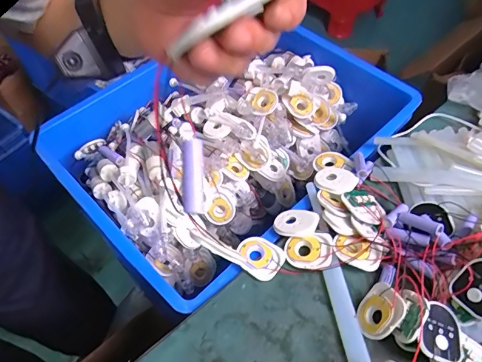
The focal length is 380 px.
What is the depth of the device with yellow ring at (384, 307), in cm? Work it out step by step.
Edge pixels: (397, 292), (363, 335)
Actual span ~ 5.9 cm
Apparent span = sqrt((397 - 363)**2 + (335 - 292)**2) = 55 px
Depth = focal length * actual span / apparent span = 380 * 5.9 / 55 = 40.8 cm
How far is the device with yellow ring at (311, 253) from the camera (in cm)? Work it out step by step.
Edge pixels: (284, 250), (333, 250)
Actual span ~ 6.0 cm
Apparent span = 333 - 284 = 49 px
Depth = focal length * actual span / apparent span = 380 * 6.0 / 49 = 46.5 cm
